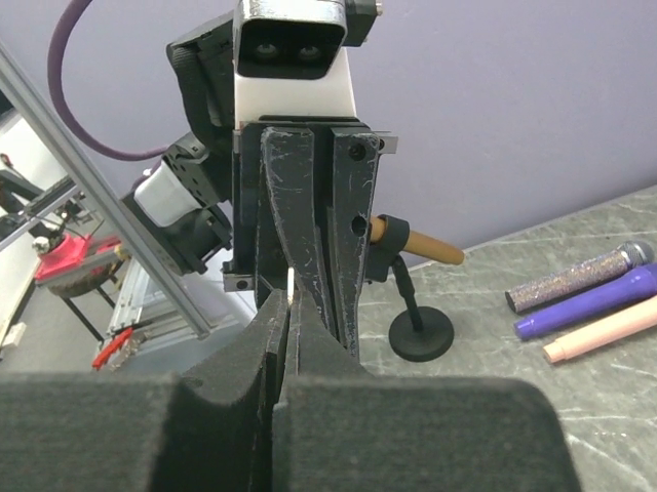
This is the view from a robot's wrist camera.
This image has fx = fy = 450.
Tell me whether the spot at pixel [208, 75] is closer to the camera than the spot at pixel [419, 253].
Yep
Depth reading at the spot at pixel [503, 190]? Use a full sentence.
From the viewpoint of this photo, the spot at pixel [503, 190] is 87.5 cm away.
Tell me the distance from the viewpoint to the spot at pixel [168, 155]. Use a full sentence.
The spot at pixel [168, 155] appears at a camera distance of 34.6 cm.
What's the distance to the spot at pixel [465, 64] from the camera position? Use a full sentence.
In this image, the depth of the spot at pixel [465, 64] is roughly 71.9 cm.
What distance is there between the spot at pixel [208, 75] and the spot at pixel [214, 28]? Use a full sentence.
Between the spot at pixel [208, 75] and the spot at pixel [214, 28], the distance is 2.5 cm.
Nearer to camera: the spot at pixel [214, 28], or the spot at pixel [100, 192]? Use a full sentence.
Comparing how far the spot at pixel [214, 28] and the spot at pixel [100, 192] are from the camera, the nearer is the spot at pixel [214, 28].
